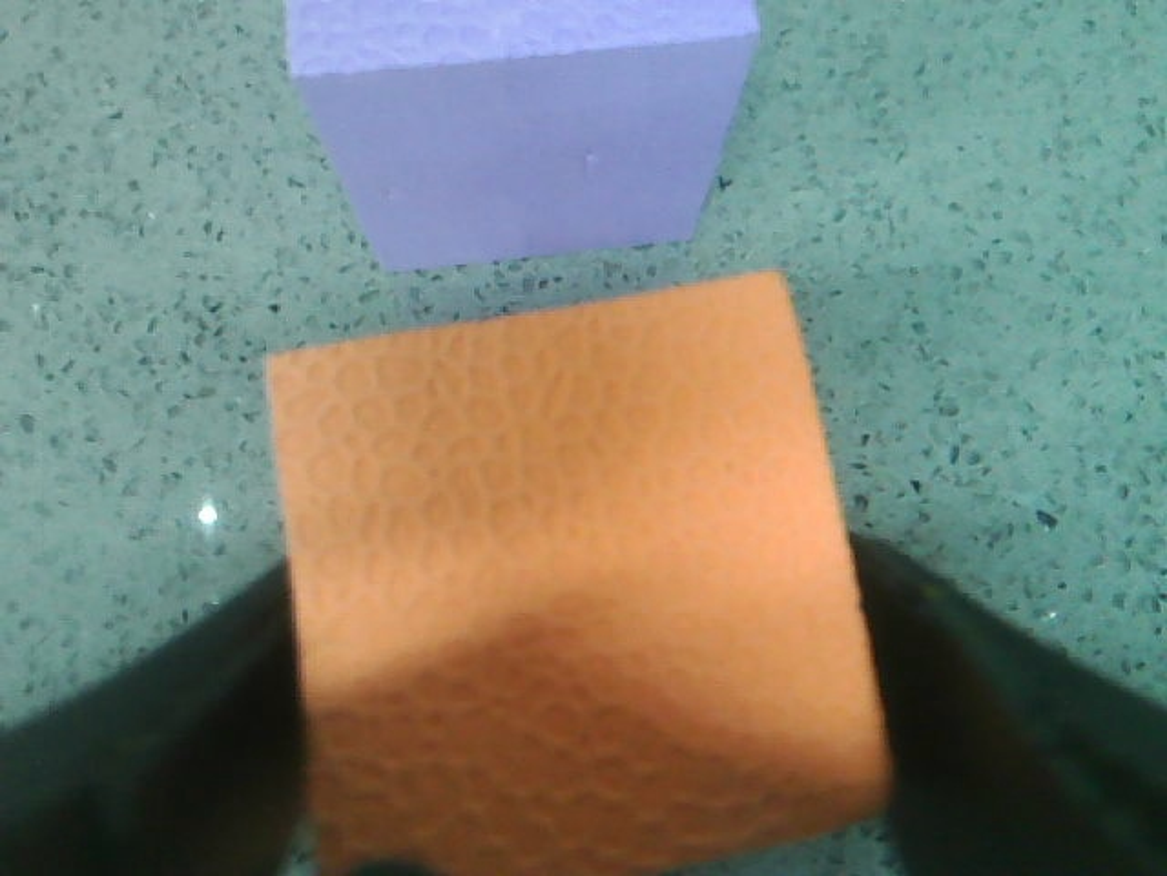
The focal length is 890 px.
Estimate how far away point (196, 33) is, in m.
0.182
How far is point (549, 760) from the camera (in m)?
0.087
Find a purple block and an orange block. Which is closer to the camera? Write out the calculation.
Purple block: pixel (493, 128), depth ≈ 12.5 cm
Orange block: pixel (586, 656), depth ≈ 8.9 cm
Compare the depths: 8.9 < 12.5
Answer: orange block
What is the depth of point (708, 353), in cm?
9.9
